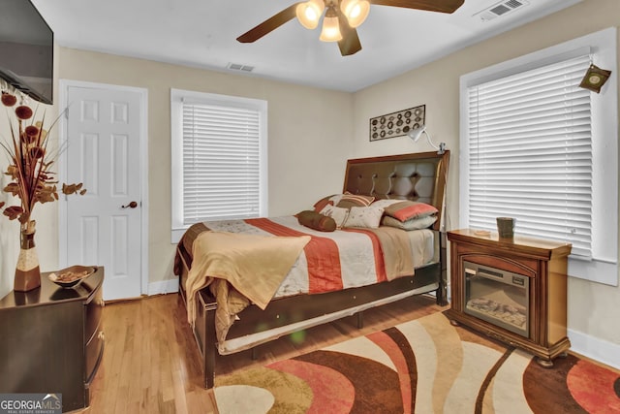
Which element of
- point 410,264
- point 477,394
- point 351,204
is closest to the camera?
point 477,394

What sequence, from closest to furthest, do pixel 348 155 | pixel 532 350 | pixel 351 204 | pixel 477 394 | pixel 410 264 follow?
pixel 477 394, pixel 532 350, pixel 410 264, pixel 351 204, pixel 348 155

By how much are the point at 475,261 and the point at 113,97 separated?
379cm

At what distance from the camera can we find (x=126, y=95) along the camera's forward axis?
3.33m

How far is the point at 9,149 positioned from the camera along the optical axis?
6.17ft

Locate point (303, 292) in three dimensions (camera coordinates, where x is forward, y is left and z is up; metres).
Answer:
(2.21, 0.04, -0.60)

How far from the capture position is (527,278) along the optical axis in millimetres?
2191

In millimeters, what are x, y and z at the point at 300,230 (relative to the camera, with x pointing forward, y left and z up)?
(2883, 84, -212)

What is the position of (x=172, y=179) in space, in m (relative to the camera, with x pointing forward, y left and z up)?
(3.57, 1.55, 0.31)

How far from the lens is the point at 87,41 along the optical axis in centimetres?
296

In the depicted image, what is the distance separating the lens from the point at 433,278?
308 cm

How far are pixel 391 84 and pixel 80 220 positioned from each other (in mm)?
3828

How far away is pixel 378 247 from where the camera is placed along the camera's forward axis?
261 cm

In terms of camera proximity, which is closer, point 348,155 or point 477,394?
point 477,394

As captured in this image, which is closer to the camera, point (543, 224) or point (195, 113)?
point (543, 224)

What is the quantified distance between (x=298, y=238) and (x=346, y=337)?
90cm

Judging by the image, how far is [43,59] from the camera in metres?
2.18

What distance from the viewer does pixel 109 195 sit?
329 cm

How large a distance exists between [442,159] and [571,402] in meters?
2.16

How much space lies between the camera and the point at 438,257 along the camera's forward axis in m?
3.10

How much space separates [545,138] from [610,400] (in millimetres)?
1797

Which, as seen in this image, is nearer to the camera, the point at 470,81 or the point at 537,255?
the point at 537,255

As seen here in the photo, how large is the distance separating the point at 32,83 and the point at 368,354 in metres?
2.88
